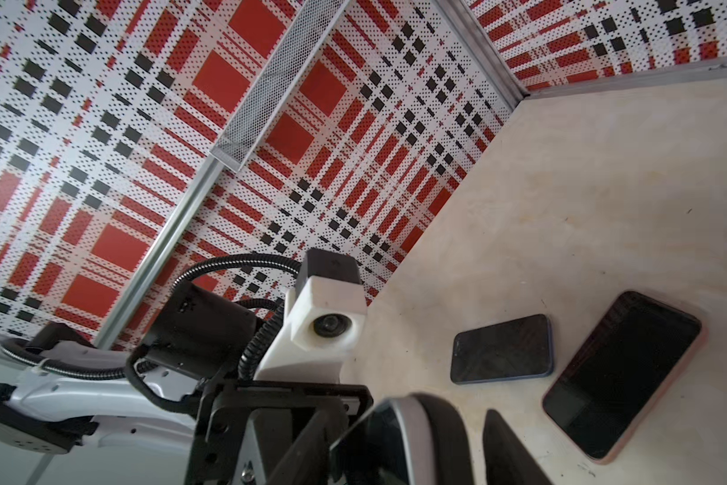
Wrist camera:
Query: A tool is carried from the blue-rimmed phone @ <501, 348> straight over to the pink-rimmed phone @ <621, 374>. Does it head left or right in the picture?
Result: Right
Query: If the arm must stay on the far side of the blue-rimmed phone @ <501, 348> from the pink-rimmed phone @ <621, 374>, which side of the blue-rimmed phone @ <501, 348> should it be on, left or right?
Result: Left
